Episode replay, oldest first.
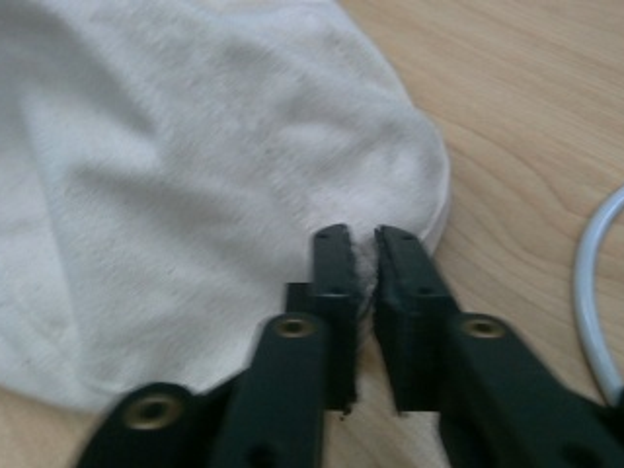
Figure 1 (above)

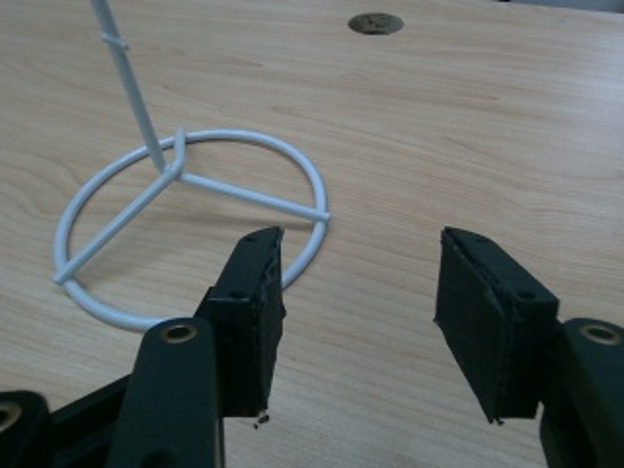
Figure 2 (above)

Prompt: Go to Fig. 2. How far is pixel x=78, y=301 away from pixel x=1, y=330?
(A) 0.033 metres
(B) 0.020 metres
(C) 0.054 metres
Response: A

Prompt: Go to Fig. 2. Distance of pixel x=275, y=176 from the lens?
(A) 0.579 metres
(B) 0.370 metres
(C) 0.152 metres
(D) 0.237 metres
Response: D

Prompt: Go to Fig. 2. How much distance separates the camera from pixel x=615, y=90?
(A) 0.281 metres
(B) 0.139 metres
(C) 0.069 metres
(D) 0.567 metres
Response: A

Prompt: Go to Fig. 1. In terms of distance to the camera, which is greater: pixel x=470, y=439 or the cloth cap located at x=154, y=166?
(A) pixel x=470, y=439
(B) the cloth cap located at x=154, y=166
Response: B

